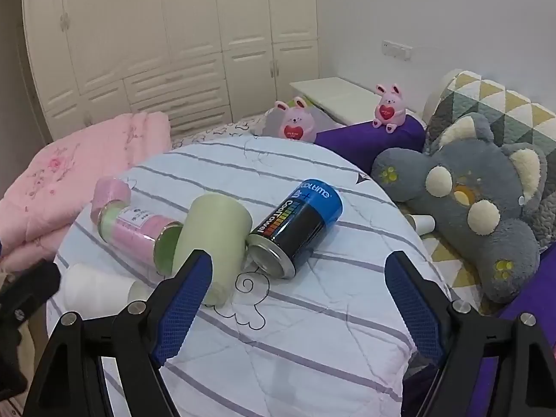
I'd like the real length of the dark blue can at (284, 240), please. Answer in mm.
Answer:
122
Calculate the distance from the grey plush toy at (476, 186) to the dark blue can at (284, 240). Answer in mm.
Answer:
602
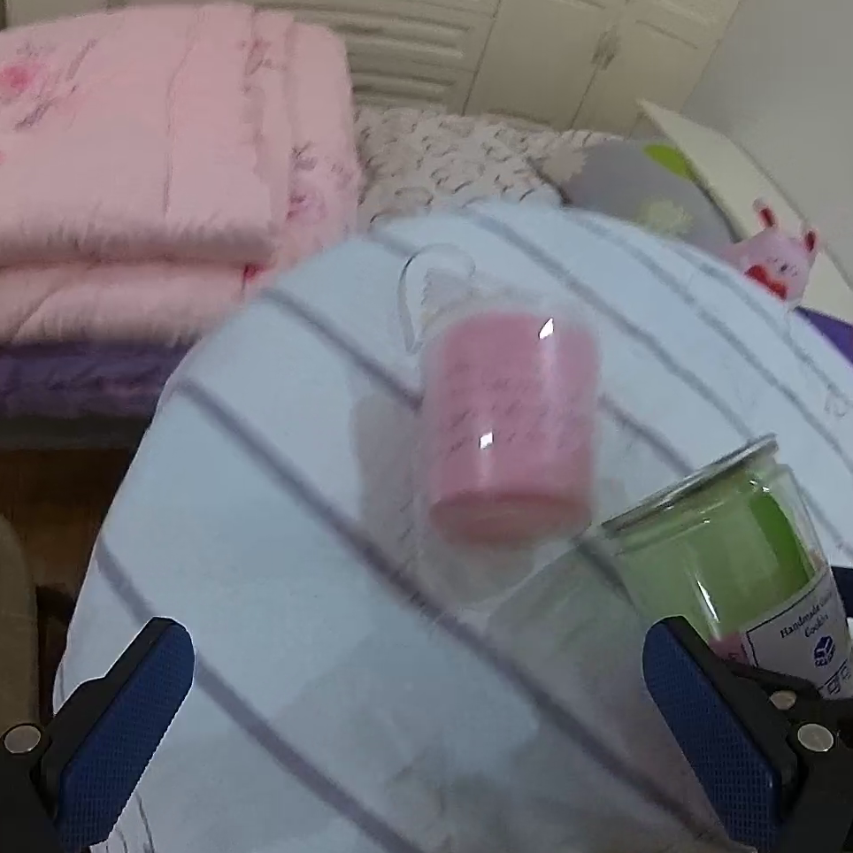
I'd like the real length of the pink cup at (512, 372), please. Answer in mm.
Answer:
81
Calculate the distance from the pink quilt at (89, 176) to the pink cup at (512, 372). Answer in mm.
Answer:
600
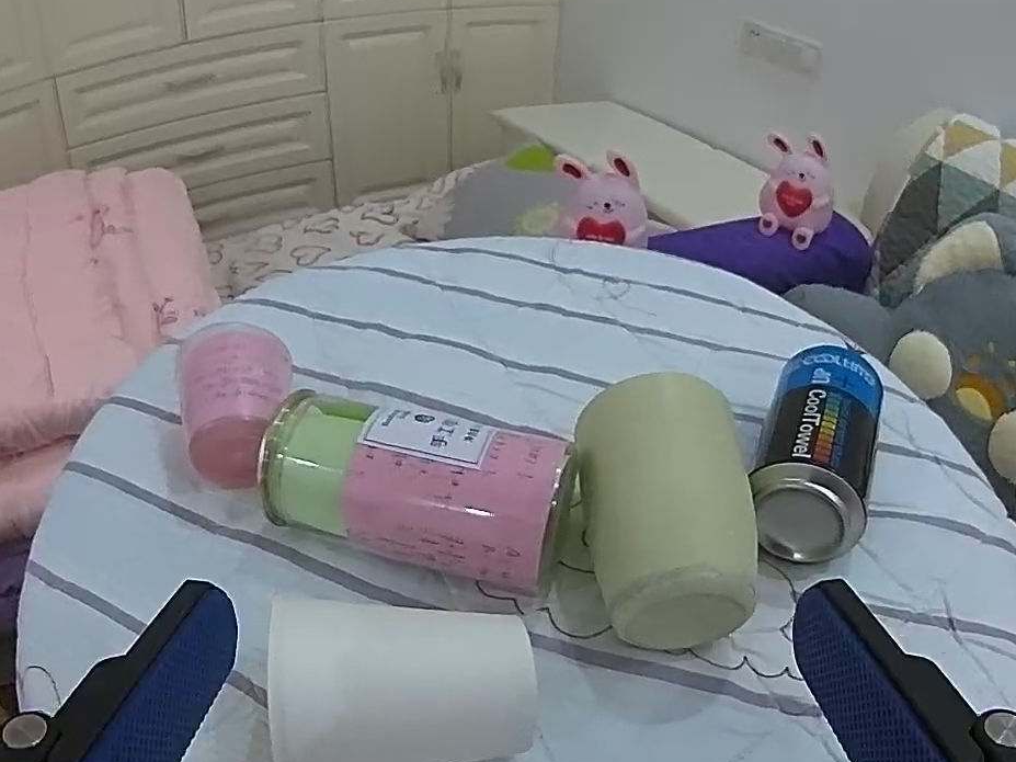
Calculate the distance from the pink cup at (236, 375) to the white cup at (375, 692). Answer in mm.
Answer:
194
